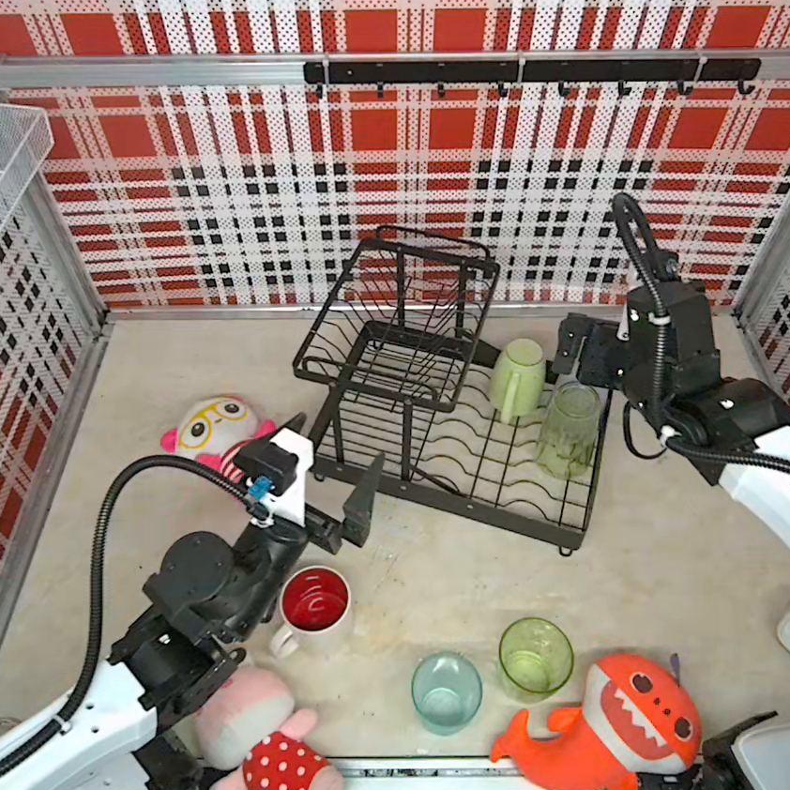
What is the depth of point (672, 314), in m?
0.557
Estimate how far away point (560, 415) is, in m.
0.913
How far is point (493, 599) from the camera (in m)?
0.900
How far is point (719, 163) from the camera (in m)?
1.053
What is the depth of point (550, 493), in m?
0.979
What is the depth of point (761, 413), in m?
0.534
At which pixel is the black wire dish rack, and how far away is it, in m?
(406, 411), 0.823 m
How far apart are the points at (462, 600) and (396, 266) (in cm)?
47.3
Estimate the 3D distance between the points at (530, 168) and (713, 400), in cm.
62.9
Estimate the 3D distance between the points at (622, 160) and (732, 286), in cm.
35.5
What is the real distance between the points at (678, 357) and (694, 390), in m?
0.031
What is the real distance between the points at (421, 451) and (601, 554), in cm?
28.8
